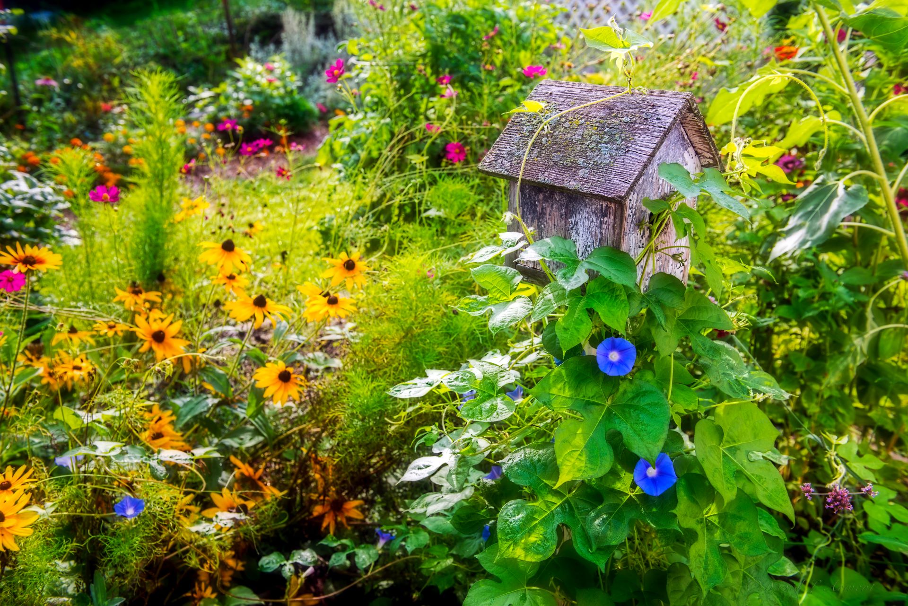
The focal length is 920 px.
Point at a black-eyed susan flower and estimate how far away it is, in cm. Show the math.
Location: (257, 309)
Endpoints: (224, 306), (291, 312)
Span in pixels = √((291 - 224)² + (312 - 306)²) = 67 px
Real span ≈ 7.8 cm
Depth = focal length × real span / span in pixels = 920 × 7.8 / 67 = 107.1 cm
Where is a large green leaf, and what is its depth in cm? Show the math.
Location: (818, 215)
Endpoints: (769, 255), (862, 185)
Span in pixels = √((862 - 769)² + (255 - 185)²) = 116 px
Real span ≈ 13.8 cm
Depth = focal length × real span / span in pixels = 920 × 13.8 / 116 = 109.4 cm
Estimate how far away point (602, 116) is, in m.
0.838
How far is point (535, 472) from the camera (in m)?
0.795
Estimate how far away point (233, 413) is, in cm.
117.9
